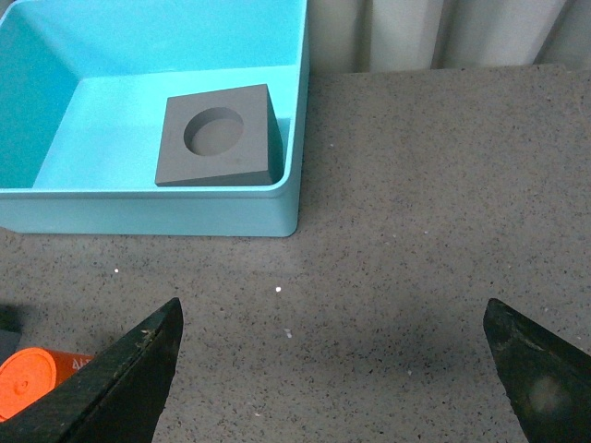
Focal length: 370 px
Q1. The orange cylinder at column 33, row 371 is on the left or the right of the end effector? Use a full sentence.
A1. Aligning the TCP with the orange cylinder at column 33, row 371 requires a shift to the left.

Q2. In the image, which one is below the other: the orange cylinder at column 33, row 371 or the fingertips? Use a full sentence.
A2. In the image, the orange cylinder at column 33, row 371 is below the fingertips.

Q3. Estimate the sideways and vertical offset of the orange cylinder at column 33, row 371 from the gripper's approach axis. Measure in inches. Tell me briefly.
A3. It's 7 in left and 5 in down.

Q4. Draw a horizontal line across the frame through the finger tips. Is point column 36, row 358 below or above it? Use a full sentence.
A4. Point column 36, row 358 appears below the finger tips in the frame.

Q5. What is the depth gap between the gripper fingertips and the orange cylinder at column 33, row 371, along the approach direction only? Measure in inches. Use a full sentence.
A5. In the gripper's forward direction, the gap from the tips to the orange cylinder at column 33, row 371 measures 3 in.

